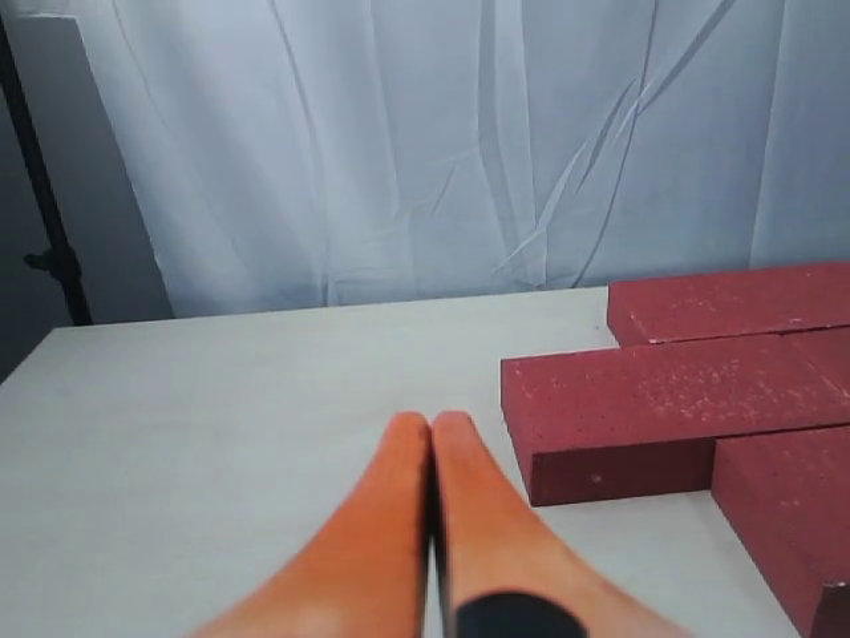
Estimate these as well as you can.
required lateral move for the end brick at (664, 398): right
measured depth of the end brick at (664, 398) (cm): 49.1
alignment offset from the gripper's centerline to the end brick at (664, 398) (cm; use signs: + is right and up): [17.9, -17.6]
